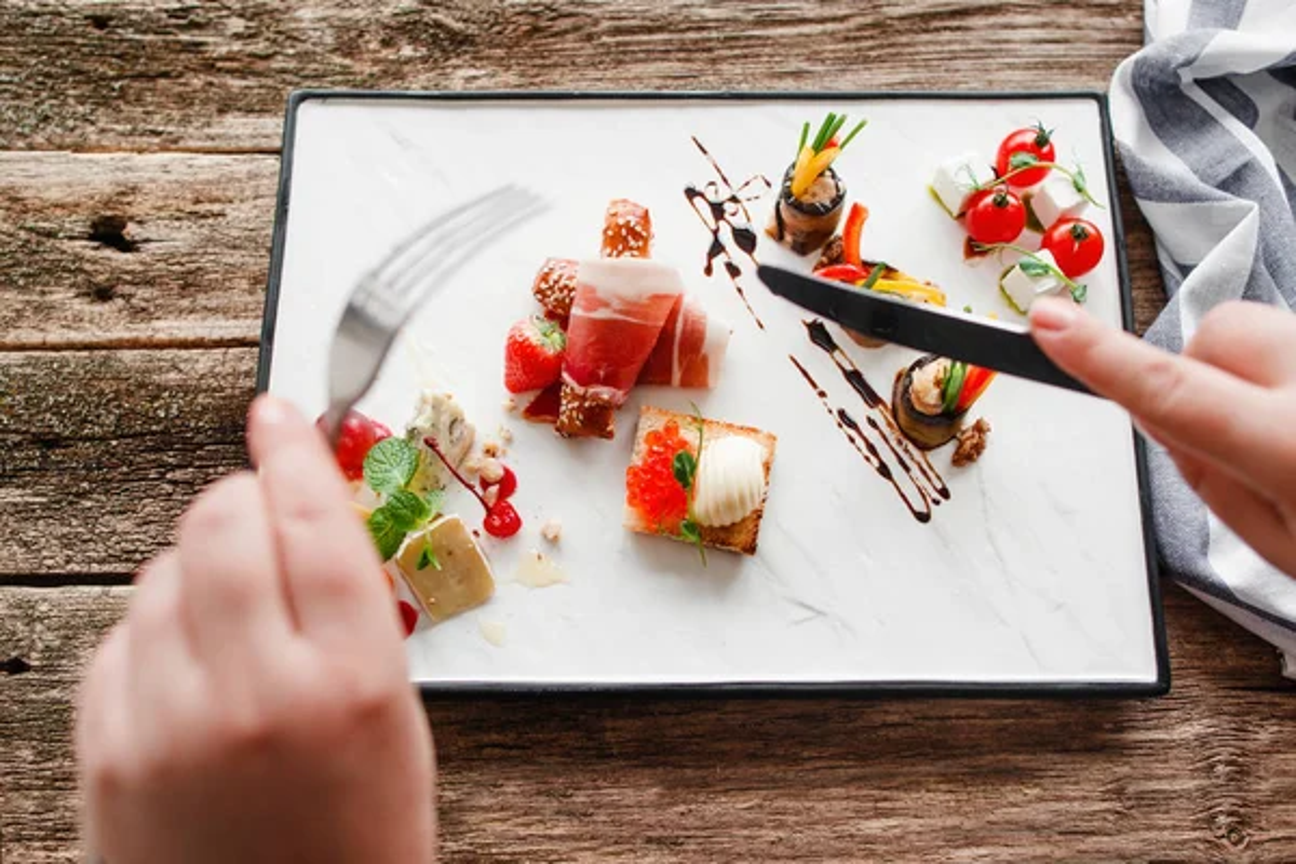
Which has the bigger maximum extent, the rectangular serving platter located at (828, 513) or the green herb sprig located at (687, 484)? The bigger one is the rectangular serving platter.
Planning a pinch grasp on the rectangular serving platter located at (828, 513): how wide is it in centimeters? Somewhere near 25.2 cm.
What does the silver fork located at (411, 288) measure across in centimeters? Close to 2.3 cm.
